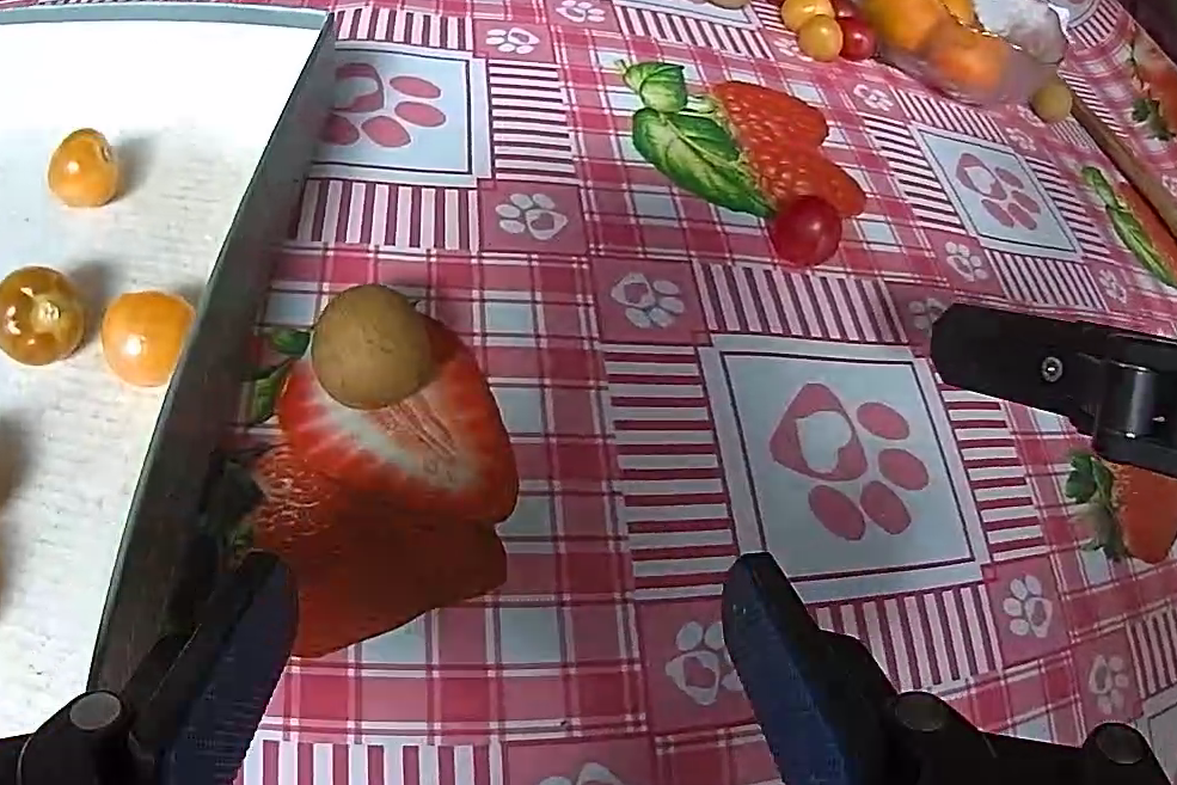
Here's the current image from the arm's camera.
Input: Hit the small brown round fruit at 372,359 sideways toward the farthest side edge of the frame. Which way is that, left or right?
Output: right
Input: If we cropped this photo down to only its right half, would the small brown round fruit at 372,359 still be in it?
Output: no
